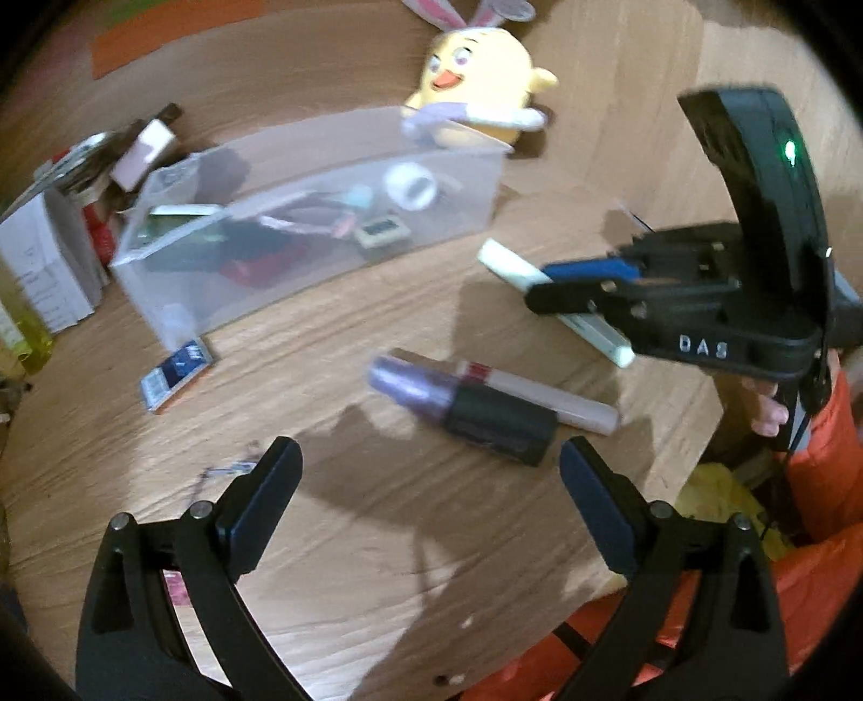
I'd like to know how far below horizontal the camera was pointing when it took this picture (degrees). 53
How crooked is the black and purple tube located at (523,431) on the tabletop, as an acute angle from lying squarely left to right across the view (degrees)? 25
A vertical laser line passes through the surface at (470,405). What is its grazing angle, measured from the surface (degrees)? 78
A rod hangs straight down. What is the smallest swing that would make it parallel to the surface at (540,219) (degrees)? 90
